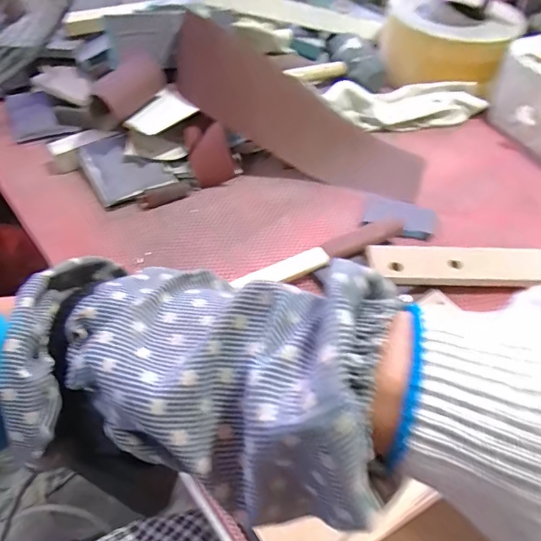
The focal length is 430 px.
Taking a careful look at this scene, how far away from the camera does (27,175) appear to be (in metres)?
0.659

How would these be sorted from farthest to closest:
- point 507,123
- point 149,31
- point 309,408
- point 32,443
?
point 507,123 > point 149,31 > point 32,443 > point 309,408

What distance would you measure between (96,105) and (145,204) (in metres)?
0.156

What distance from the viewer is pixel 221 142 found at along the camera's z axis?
0.639 m

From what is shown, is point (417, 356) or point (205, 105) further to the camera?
point (205, 105)

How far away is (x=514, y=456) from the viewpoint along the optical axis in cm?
13.0

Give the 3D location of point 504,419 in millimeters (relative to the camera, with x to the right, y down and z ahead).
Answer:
(71, 45, 132)

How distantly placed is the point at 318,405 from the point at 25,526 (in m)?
1.081

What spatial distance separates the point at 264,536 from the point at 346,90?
66.1cm

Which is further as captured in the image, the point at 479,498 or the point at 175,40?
the point at 175,40

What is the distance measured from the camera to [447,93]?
76.6cm

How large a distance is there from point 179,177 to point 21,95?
35.1 cm

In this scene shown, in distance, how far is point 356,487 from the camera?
0.441 feet

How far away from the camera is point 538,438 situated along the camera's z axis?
0.423 ft

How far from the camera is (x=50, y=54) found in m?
0.714

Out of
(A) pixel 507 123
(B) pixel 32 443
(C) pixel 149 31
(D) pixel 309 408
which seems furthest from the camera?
(A) pixel 507 123

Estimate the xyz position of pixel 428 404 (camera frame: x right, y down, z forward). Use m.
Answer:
(0.050, 0.042, 0.137)

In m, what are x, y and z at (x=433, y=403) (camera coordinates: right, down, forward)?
(0.052, 0.042, 0.137)

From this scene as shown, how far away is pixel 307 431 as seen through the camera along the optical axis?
0.430 feet

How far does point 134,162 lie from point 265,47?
0.313 metres

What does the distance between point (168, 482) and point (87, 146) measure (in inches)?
20.85

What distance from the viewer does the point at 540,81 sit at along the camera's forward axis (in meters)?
0.657

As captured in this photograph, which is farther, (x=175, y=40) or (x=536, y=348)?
(x=175, y=40)
